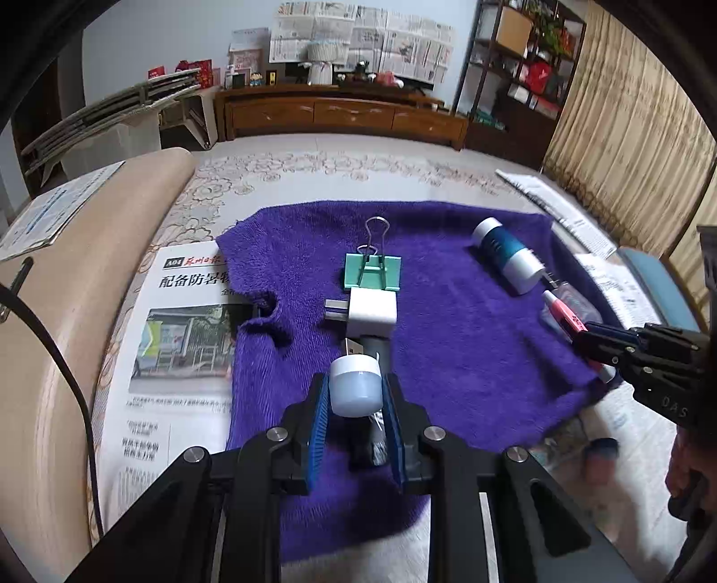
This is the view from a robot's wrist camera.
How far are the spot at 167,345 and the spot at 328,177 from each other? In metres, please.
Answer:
Approximately 0.278 m
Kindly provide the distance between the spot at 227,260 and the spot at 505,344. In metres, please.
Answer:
Approximately 0.217 m
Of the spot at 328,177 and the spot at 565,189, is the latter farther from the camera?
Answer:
Yes
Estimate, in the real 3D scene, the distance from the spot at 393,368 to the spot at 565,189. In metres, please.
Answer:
Approximately 2.914 m
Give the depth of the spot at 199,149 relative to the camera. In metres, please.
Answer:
Approximately 1.411 m
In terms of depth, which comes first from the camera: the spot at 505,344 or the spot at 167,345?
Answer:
The spot at 167,345
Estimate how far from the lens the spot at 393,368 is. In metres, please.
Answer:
Approximately 0.168 m
